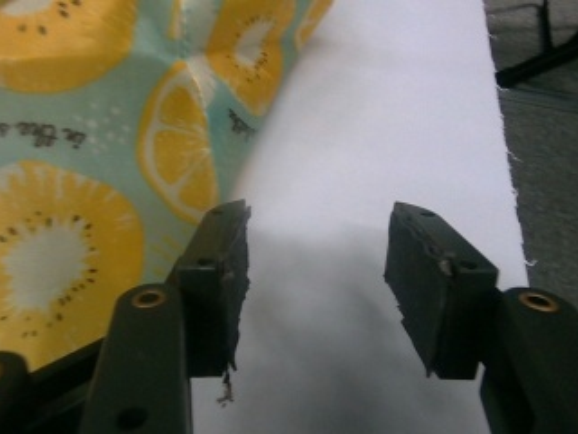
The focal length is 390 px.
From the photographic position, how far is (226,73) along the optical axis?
0.119m

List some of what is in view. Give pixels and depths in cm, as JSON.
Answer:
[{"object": "citrus-patterned cloth", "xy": [60, 181], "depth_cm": 8.9}]

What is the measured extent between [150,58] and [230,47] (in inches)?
1.33

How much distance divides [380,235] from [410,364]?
0.136 ft

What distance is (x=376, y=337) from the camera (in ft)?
0.371

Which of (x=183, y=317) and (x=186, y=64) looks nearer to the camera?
(x=183, y=317)

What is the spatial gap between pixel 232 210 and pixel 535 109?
126.7 cm

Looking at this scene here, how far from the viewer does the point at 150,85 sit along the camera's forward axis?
0.097 metres

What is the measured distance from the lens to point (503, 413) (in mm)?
66

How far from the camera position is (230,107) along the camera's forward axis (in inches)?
4.65

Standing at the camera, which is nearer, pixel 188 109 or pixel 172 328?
pixel 172 328

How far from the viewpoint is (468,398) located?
0.346 ft

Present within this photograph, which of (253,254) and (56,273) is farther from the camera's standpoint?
(253,254)

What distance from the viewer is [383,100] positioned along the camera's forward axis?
0.561 ft

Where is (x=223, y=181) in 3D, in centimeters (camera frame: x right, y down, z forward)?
(-2.0, -1.1, 11.9)

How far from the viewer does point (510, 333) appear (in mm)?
63

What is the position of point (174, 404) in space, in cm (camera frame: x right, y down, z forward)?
(-1.4, 2.3, 4.8)

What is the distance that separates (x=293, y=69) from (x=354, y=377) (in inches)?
5.21
